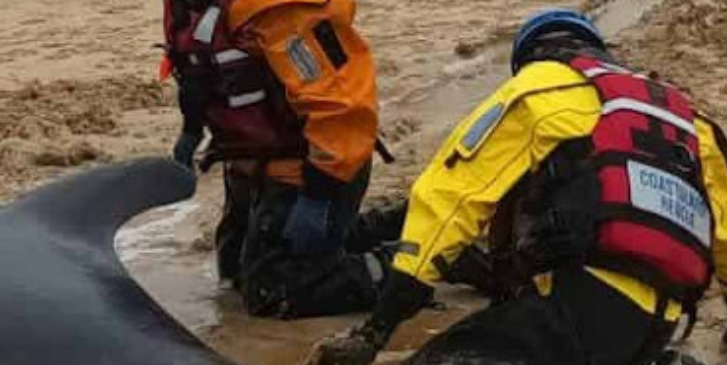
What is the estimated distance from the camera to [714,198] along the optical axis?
4802 millimetres

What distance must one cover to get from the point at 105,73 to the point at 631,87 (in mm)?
5794

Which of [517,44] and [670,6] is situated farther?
[670,6]

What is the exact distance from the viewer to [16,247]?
467cm

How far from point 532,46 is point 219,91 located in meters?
1.70

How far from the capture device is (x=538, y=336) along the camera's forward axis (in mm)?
4470

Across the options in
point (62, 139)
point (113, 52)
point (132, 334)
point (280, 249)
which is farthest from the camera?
point (113, 52)

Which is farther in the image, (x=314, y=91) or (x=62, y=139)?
(x=62, y=139)

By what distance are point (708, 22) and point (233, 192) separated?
4.61 m

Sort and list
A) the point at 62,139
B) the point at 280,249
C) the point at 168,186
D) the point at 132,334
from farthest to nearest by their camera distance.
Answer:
the point at 62,139, the point at 280,249, the point at 168,186, the point at 132,334

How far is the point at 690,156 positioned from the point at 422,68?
526 centimetres

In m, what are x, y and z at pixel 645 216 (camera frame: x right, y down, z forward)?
(0.71, 0.09, 4.36)

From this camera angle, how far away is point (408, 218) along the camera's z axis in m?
4.51

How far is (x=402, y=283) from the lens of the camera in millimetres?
4451

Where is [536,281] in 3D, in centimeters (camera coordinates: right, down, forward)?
(45, 26, 452)

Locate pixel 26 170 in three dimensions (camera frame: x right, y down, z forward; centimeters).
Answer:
(-154, -6, 806)

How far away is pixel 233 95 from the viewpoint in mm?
6162

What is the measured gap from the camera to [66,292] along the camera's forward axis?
441 centimetres

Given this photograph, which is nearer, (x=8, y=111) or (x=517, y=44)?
(x=517, y=44)

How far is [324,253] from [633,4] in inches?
214

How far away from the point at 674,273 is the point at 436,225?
62cm

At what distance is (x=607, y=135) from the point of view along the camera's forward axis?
440cm

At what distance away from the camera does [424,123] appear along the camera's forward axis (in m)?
8.60
